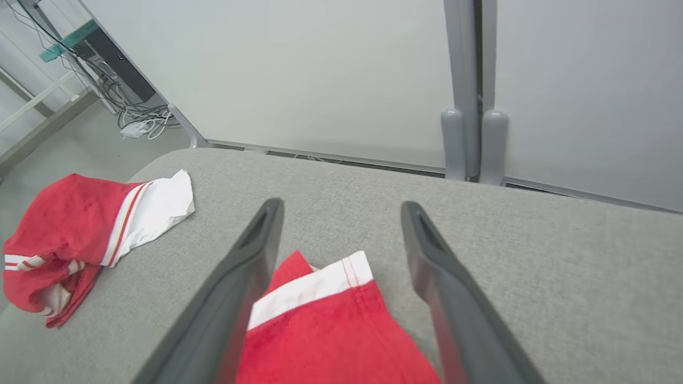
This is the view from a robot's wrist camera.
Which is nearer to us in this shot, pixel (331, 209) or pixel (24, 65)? pixel (331, 209)
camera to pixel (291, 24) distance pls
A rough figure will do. Estimated at 54 cm.
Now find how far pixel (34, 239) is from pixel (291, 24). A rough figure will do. Looks like 49 cm.
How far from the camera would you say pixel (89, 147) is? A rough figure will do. Around 178 cm.
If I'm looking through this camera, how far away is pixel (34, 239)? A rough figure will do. Pixel (34, 239) sits about 33 cm away.
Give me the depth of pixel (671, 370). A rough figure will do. It's roughly 14 cm from the lens.
